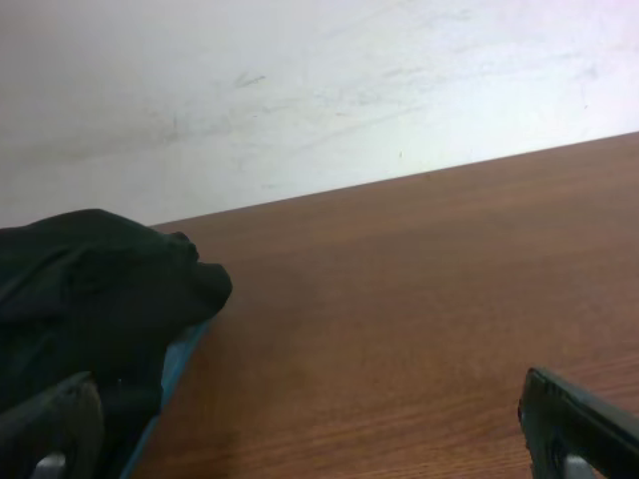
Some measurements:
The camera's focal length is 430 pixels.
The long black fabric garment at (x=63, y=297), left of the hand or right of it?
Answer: left
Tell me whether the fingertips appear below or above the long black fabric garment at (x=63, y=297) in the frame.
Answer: below
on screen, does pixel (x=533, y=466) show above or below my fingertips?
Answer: below
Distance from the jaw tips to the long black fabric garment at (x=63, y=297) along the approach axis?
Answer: 10.4 centimetres
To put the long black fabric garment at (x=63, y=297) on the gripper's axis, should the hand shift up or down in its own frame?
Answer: down
